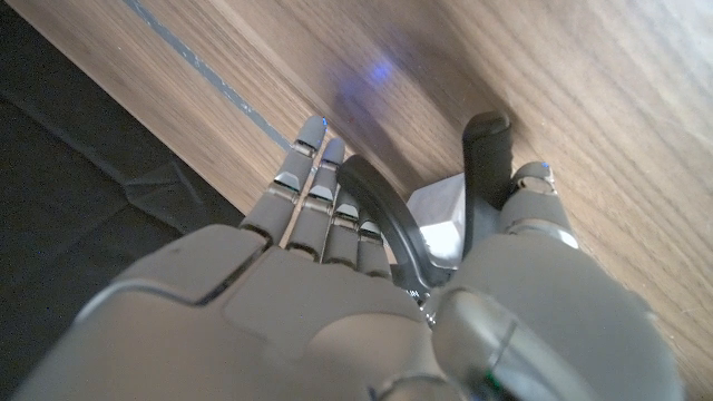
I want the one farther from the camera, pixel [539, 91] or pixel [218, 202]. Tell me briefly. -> Ranking pixel [539, 91] and pixel [218, 202] by depth, the farther comes out as pixel [218, 202].
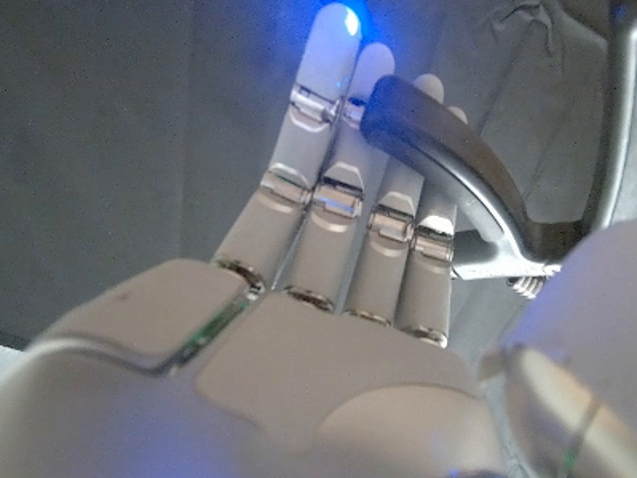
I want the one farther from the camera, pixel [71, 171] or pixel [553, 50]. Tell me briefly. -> Ranking pixel [71, 171] and pixel [553, 50] by depth, the farther comes out as pixel [71, 171].
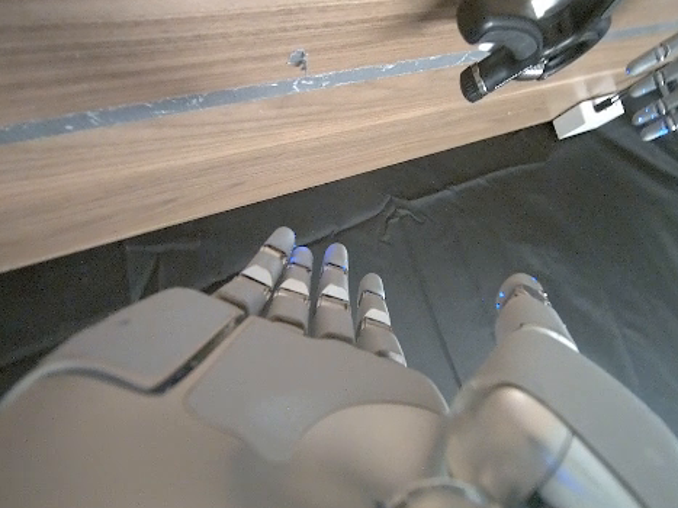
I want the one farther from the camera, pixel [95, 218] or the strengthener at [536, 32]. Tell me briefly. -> Ranking pixel [95, 218] and the strengthener at [536, 32] by depth, the farther comes out as pixel [95, 218].
